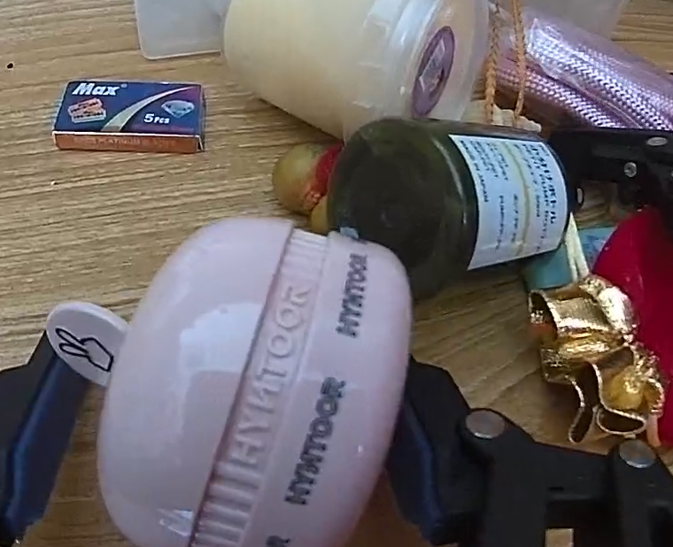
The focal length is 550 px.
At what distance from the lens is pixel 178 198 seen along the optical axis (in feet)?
0.499

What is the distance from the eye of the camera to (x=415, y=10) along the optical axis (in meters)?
0.120

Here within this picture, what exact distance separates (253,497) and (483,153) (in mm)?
80

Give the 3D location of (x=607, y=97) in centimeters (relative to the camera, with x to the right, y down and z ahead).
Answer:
(9.9, -5.6, 17.0)

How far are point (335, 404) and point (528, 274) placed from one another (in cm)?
9.6

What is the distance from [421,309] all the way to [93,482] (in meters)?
0.093

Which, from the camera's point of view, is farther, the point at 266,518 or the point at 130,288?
the point at 130,288

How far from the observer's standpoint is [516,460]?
76 mm

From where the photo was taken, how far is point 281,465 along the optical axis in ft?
0.227

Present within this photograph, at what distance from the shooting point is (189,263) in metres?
0.081

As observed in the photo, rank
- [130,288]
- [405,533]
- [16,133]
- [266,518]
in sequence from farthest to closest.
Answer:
[16,133] → [130,288] → [405,533] → [266,518]

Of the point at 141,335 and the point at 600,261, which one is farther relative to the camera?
the point at 600,261

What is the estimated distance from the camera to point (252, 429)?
0.069 meters

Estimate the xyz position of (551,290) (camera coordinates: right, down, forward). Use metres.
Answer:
(0.055, 0.006, 0.133)

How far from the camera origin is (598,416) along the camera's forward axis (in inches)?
4.78

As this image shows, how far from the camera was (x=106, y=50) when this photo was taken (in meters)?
0.185

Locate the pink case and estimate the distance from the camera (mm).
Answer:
[258, 396], 70 mm

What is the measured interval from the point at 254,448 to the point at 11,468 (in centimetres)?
3.5
